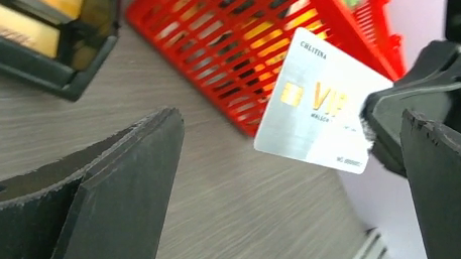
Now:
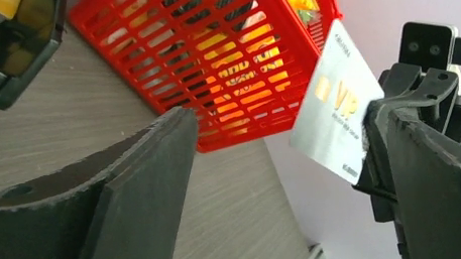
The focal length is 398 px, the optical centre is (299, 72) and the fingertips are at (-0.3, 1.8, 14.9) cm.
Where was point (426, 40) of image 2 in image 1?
out of view
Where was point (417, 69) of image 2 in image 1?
[453, 46]
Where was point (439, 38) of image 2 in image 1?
out of view
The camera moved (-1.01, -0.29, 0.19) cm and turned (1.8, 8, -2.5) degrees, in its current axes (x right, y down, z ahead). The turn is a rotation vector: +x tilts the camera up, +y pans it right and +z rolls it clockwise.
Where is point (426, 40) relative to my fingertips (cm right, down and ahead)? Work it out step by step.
In image 1: out of view, so can't triangulate
Depth by eye ≈ 32.9 cm
Right of the camera = (x − centre x) × depth ÷ focal length = (426 − 299) × 32.9 ÷ 398 = 10.5 cm
Down from the camera = (y − centre y) × depth ÷ focal length = (40 − 72) × 32.9 ÷ 398 = -2.6 cm
Offset = (right, down, depth) − fingertips = (10.5, -2.6, 32.9) − (-0.3, 1.8, 14.9) = (10.8, -4.4, 18.0) cm
Between the fingers? no
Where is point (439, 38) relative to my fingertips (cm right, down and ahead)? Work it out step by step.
In image 1: out of view, so can't triangulate
Depth by eye ≈ 32.3 cm
Right of the camera = (x − centre x) × depth ÷ focal length = (439 − 299) × 32.3 ÷ 398 = 11.4 cm
Down from the camera = (y − centre y) × depth ÷ focal length = (38 − 72) × 32.3 ÷ 398 = -2.8 cm
Offset = (right, down, depth) − fingertips = (11.4, -2.8, 32.3) − (-0.3, 1.8, 14.9) = (11.7, -4.6, 17.4) cm
Between the fingers? no
